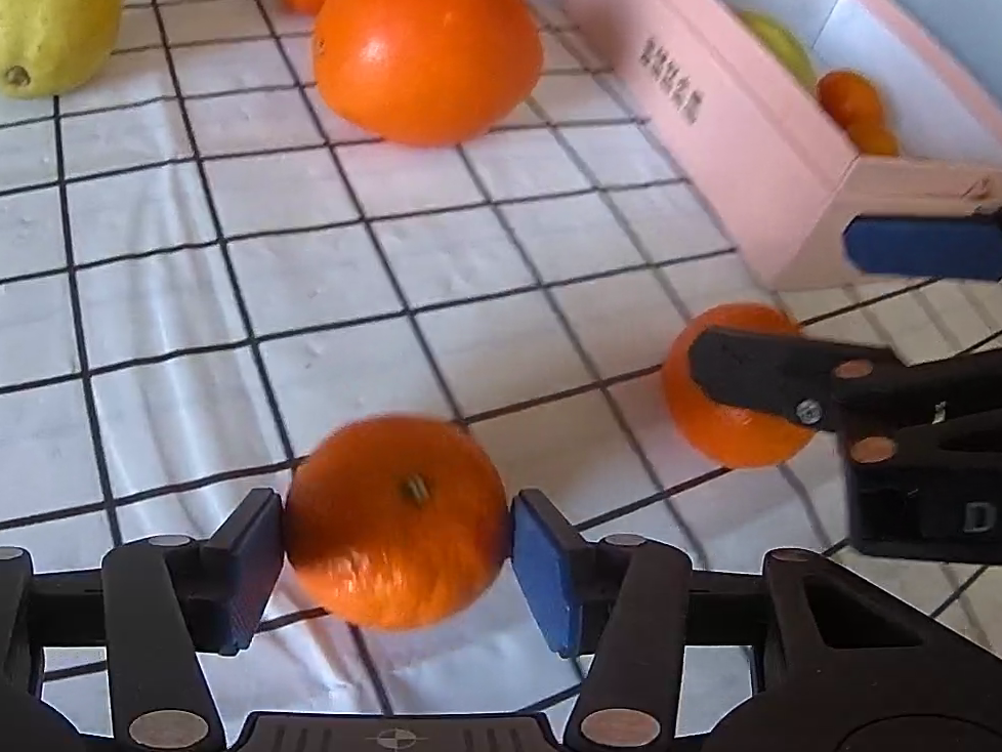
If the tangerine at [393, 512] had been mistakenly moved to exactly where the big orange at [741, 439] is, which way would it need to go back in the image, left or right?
left

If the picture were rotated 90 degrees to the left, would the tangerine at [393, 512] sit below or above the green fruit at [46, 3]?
above

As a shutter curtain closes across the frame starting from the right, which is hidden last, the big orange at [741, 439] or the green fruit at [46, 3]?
the green fruit

